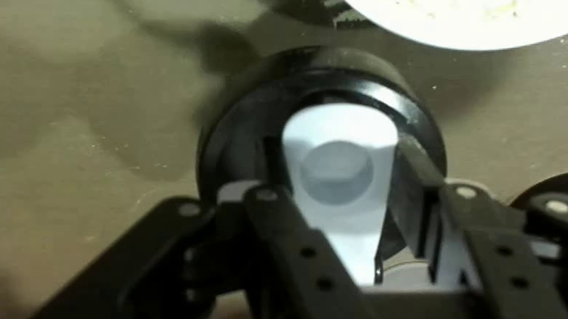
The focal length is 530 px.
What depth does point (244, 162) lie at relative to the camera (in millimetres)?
192

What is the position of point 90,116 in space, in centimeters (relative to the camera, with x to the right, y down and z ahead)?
(-12.2, -2.7, 32.7)

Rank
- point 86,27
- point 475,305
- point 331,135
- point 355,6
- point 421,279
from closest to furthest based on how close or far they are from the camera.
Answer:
1. point 475,305
2. point 331,135
3. point 355,6
4. point 86,27
5. point 421,279

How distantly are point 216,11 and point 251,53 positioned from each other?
0.104ft

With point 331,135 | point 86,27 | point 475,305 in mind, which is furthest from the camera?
point 86,27

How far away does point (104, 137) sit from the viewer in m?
0.336

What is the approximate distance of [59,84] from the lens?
0.314m

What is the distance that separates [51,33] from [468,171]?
271 millimetres

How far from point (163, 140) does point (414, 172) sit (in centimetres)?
21.8

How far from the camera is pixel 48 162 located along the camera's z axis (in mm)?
348

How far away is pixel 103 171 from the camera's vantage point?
35.2cm

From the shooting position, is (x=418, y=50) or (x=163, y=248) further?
(x=418, y=50)

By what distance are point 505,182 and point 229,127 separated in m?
0.240

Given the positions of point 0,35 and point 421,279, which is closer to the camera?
point 0,35

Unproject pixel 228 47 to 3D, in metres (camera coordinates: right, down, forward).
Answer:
(-0.032, -0.065, 0.301)

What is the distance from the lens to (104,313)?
88 mm

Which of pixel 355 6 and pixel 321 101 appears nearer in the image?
pixel 321 101

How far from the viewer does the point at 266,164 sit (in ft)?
0.487

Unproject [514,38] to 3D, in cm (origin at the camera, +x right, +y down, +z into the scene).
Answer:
(9.6, -5.1, 22.8)

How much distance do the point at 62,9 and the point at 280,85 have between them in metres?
0.174

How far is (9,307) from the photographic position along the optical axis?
0.434m

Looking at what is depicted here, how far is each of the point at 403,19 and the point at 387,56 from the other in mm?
80

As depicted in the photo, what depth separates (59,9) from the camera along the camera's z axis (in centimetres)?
28.6
